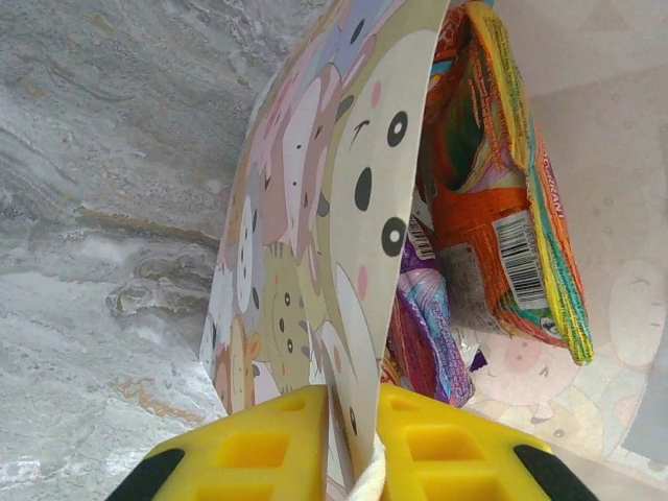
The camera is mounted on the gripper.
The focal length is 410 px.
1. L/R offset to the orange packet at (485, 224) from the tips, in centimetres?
I'd say 5.8 cm to the right.
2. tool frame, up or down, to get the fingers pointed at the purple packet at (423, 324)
Shift down.
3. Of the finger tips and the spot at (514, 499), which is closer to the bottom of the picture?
The spot at (514, 499) is closer to the bottom edge than the finger tips.
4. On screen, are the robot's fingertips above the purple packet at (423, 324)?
No.
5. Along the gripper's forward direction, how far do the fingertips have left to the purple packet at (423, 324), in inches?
2.4 in.
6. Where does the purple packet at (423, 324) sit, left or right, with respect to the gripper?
Right for the purple packet at (423, 324).
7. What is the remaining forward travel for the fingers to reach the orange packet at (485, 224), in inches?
Approx. 3.5 in.
